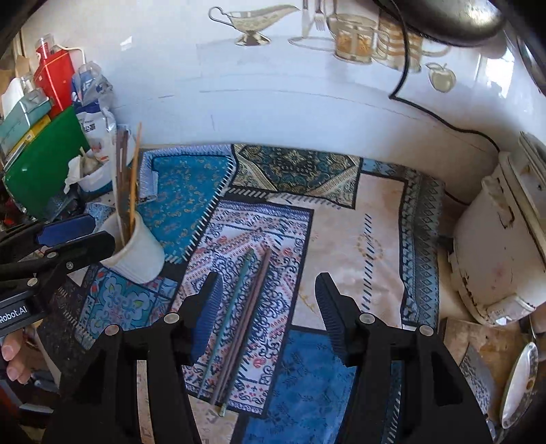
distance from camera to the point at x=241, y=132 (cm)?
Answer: Approximately 37.5 cm.
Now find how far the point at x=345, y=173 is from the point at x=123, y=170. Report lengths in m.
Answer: Approximately 0.371 m.
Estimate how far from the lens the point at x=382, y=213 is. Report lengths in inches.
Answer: Approximately 13.7 in.
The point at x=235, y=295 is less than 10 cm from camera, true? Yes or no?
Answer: No.
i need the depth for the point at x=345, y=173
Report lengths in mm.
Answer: Approximately 361 mm.
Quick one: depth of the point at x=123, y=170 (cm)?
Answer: Approximately 24.6 cm.
